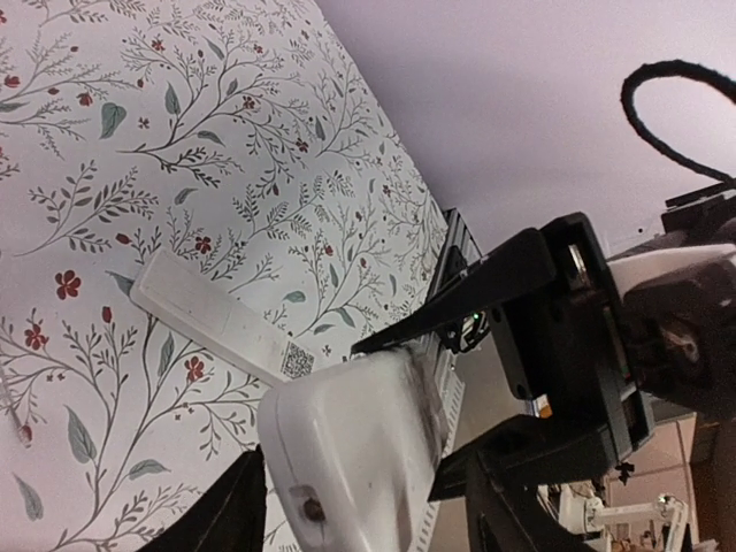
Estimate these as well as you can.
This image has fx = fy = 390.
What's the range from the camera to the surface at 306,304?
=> 33.5 cm
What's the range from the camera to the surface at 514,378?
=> 17.6 cm
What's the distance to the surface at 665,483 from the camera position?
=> 248.4 cm
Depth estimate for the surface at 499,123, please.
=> 61.0 cm
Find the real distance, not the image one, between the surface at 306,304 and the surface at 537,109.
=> 50.9 cm
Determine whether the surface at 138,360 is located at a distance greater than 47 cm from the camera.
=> no
